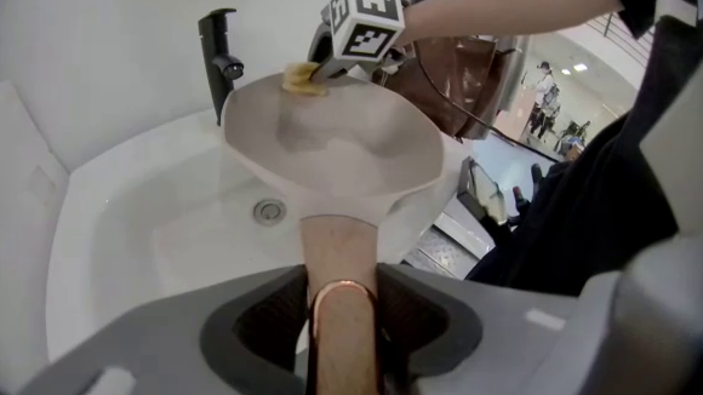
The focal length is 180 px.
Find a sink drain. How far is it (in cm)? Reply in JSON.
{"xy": [267, 212], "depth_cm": 32.1}
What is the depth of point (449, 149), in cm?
31.7
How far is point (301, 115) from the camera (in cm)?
31.9
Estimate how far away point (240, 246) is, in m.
0.271
